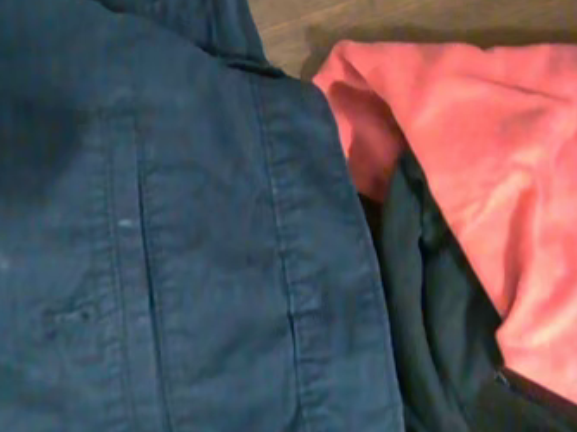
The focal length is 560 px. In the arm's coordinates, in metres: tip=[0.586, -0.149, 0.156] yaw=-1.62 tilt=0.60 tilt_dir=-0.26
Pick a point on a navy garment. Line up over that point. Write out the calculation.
Navy garment: at (35, 201)
Going straight down, the gripper lands at: (169, 333)
Gap right in the picture ≈ -0.049 m
Gap up in the picture ≈ 0.047 m
Picture right, in the arm's axes = (cos(yaw), sin(yaw)) = (cos(-1.62), sin(-1.62)) = (-0.049, -0.999)
Picture up, in the arm's axes = (-sin(yaw), cos(yaw)) = (0.999, -0.049)
Move = gap right × picture right + gap up × picture up = -0.049 × (-0.049, -0.999) + 0.047 × (0.999, -0.049) = (0.049, 0.047) m
New position = tip + move = (0.586, -0.149) + (0.049, 0.047) = (0.635, -0.102) m
Length of the move = √(0.049² + 0.047²) = 0.068 m
Lined up before the move (within 0.02 m)? 0.068 ≥ 0.02, so no
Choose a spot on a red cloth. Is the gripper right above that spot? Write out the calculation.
Red cloth: at (572, 139)
Going straight down, the gripper lands at: (169, 333)
Gap right in the picture ≈ 0.180 m
Gap up in the picture ≈ 0.083 m
Picture right, in the arm's axes = (cos(yaw), sin(yaw)) = (cos(-1.62), sin(-1.62)) = (-0.049, -0.999)
Picture up, in the arm's axes = (-sin(yaw), cos(yaw)) = (0.999, -0.049)
Move = gap right × picture right + gap up × picture up = 0.180 × (-0.049, -0.999) + 0.083 × (0.999, -0.049) = (0.074, -0.184) m
New position = tip + move = (0.586, -0.149) + (0.074, -0.184) = (0.660, -0.333) m
Length of the move = √(0.074² + (-0.184)²) = 0.198 m
Lined up (within 0.02 m)? 0.198 ≥ 0.02, so no
